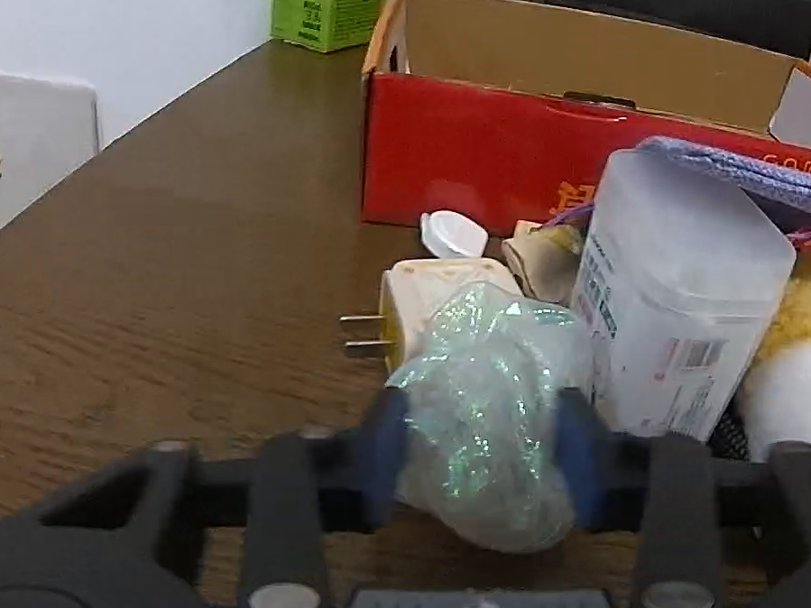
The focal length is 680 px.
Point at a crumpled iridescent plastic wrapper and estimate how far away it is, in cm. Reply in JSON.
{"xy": [483, 384], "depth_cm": 14.3}
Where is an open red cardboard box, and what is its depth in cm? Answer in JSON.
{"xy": [493, 150], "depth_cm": 29.3}
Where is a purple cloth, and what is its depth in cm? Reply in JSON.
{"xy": [781, 186], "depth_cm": 16.6}
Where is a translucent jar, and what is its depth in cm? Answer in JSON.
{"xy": [682, 303], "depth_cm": 16.2}
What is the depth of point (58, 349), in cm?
19.9
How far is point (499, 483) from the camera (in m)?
0.136
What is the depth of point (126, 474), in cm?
8.4
